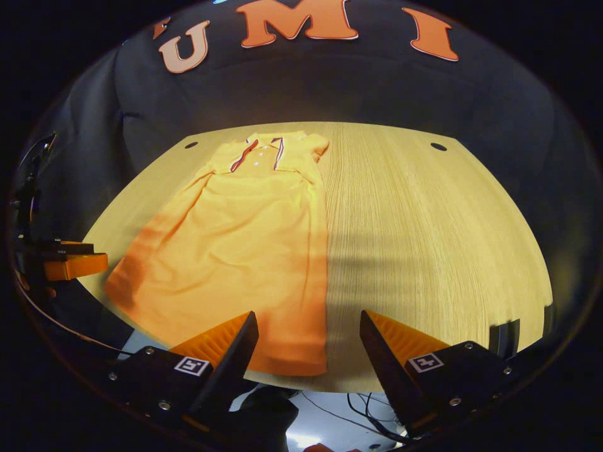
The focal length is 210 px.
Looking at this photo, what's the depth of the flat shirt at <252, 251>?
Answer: 249mm
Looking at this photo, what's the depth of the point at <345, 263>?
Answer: 227mm
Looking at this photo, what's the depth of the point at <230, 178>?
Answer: 374mm
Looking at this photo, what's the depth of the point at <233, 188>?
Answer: 349mm
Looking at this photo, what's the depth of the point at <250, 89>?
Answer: 526mm
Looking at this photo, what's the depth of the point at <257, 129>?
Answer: 625mm
